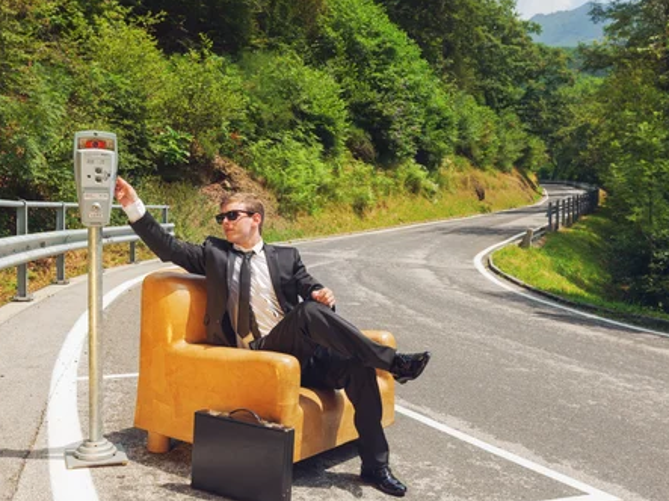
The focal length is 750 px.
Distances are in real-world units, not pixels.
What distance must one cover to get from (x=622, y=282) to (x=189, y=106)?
51.1ft

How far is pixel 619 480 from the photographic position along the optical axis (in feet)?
14.6

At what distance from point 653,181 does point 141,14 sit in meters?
21.2

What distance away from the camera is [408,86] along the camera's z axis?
39.9m

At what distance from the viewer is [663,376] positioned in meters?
7.73

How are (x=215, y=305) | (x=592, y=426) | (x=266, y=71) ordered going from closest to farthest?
(x=215, y=305) → (x=592, y=426) → (x=266, y=71)

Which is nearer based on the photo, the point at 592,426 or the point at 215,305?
the point at 215,305

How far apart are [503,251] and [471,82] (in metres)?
37.6

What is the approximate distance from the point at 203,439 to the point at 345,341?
932 millimetres

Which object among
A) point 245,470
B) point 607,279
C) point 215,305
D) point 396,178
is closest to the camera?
point 245,470

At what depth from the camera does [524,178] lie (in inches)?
2508

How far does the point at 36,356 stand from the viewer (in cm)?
643

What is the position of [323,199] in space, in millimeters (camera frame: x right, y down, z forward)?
(-440, -2079, 30952)

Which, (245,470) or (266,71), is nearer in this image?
(245,470)

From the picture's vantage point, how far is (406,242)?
2527 centimetres

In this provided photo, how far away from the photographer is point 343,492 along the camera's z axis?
158 inches

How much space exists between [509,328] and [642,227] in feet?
61.6

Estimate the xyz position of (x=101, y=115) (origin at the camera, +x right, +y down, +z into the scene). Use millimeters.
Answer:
(-6274, -3646, 20129)

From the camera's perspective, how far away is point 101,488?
3.79 meters

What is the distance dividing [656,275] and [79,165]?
70.8 ft

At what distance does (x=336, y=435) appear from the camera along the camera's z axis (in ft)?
14.4

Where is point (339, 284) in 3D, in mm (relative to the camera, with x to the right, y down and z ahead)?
(81, 623, 13785)

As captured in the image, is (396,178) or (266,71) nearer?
(266,71)
